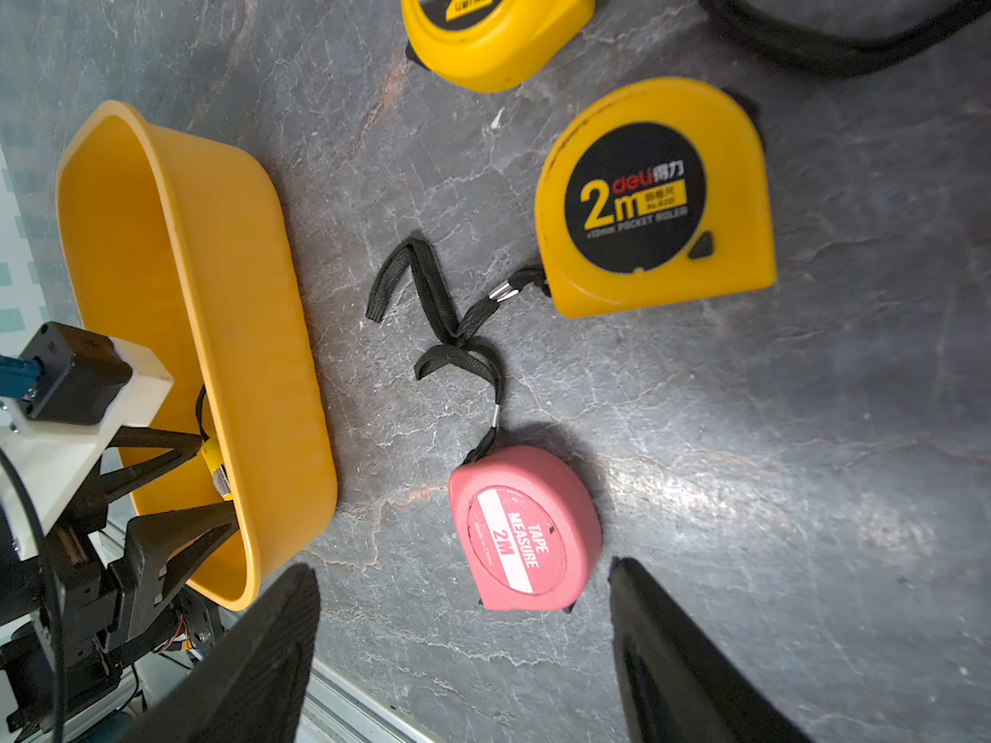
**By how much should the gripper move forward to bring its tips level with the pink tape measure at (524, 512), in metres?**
0.055 metres along the approach axis.

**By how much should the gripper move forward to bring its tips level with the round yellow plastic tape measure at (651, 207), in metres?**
0.051 metres along the approach axis.

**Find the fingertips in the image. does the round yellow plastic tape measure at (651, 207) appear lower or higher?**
In the image, the round yellow plastic tape measure at (651, 207) appears higher than the fingertips.

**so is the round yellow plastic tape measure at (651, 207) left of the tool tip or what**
no

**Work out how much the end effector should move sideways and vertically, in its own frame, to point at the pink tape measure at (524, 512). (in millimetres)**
Aligning the claw with the pink tape measure at (524, 512) in gripper coordinates takes 24 millimetres right and 32 millimetres down.

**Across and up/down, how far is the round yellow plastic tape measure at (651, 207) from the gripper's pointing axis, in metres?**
It's 0.049 metres right and 0.072 metres up in the gripper's frame.

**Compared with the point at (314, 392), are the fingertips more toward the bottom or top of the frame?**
The fingertips are closer to the bottom edge than the point at (314, 392).

